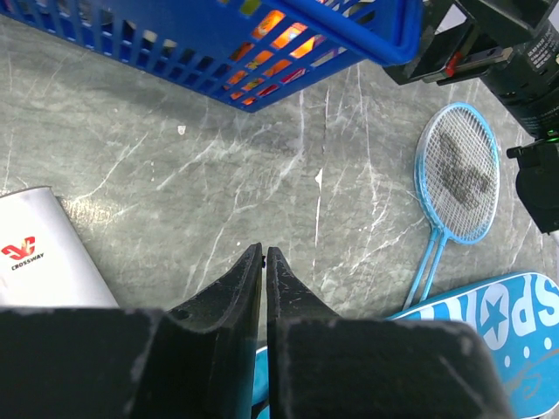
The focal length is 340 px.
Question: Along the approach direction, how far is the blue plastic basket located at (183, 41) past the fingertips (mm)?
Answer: 188 mm or so.

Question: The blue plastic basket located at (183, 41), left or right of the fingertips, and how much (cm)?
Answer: Approximately 7.0 cm left.

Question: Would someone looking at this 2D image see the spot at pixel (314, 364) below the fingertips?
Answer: Yes.

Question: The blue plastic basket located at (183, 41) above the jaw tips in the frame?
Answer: Yes.

